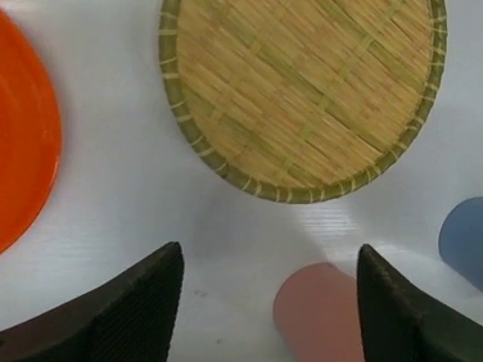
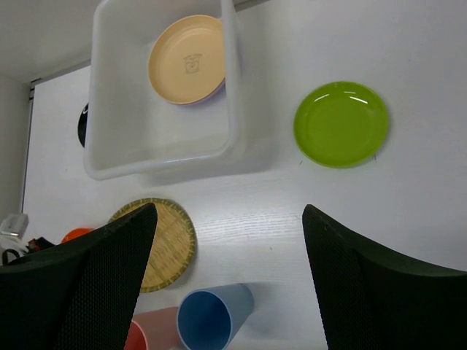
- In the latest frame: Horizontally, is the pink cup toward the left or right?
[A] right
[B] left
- [B]
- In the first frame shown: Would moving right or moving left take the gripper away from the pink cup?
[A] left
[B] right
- [A]
